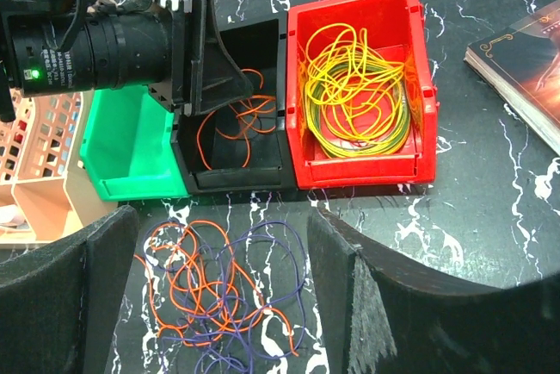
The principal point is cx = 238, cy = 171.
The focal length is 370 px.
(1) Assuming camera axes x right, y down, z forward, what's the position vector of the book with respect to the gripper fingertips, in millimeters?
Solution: (280, -118, 186)
